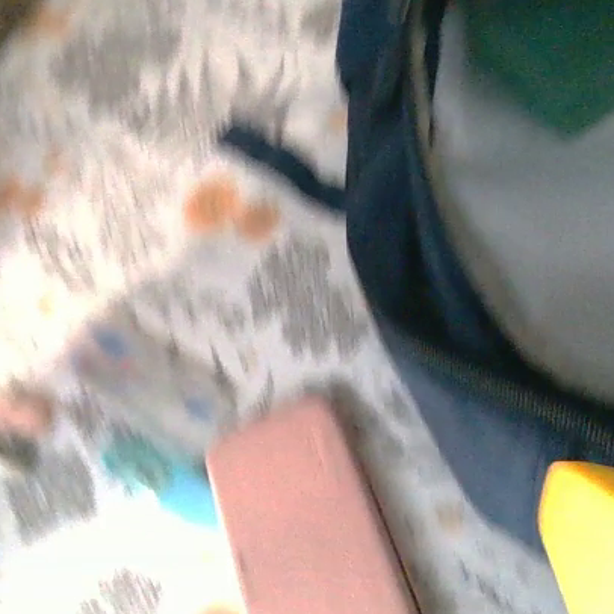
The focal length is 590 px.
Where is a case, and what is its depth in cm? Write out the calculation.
Position in the image: (312, 528)
Edge pixels: (234, 563), (378, 510)
Span in pixels = √((378 − 234)² + (563 − 510)²) = 153 px
True span ≈ 6.7 cm
Depth = focal length × true span / span in pixels = 590 × 6.7 / 153 = 25.8 cm
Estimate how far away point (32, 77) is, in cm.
56.7
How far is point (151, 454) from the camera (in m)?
0.317
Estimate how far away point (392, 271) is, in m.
0.259
